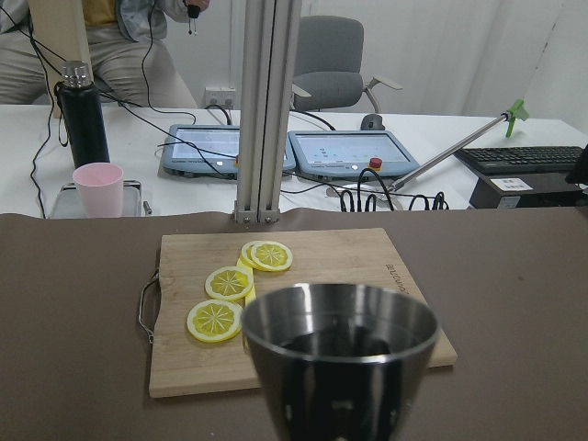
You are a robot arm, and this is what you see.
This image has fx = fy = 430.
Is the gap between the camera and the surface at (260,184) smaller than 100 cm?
yes
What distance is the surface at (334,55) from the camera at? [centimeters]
208.2 cm
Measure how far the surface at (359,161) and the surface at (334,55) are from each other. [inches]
48.6 in
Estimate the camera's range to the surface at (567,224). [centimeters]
76.0 cm
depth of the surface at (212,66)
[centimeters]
240.4 cm
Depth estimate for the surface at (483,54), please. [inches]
98.1 in
